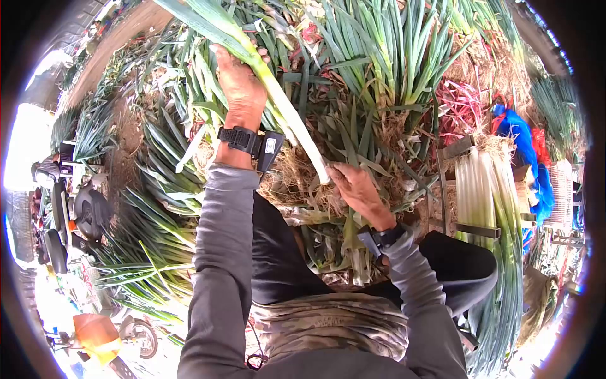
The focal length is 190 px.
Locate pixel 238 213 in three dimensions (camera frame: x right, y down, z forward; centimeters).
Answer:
(-10.1, 2.9, 29.7)

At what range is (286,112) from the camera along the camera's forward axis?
0.337 m

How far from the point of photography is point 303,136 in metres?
0.373

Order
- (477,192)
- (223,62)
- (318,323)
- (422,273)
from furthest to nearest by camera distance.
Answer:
1. (477,192)
2. (318,323)
3. (422,273)
4. (223,62)

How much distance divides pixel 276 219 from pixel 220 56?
1.070ft

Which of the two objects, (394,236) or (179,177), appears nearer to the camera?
(394,236)

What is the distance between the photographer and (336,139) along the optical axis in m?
0.721

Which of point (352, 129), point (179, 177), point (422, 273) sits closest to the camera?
point (422, 273)

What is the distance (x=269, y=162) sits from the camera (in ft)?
1.040

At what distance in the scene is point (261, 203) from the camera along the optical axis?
1.215 ft

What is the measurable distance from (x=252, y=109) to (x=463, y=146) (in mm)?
584

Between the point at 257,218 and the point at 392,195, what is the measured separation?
0.537 meters

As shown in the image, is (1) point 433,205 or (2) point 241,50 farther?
(1) point 433,205

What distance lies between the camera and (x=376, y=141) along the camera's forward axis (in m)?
0.668

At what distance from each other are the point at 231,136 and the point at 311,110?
0.546m

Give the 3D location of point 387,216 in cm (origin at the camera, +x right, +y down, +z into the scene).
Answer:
(16.4, 4.1, 34.7)

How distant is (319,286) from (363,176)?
0.973ft

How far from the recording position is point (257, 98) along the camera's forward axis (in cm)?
28.3

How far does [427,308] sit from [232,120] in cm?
46.5

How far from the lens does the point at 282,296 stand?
398 mm

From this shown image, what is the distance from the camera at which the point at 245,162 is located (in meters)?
0.300

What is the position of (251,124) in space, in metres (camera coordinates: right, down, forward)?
(-0.082, -0.116, 0.293)

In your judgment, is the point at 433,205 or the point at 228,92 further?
the point at 433,205
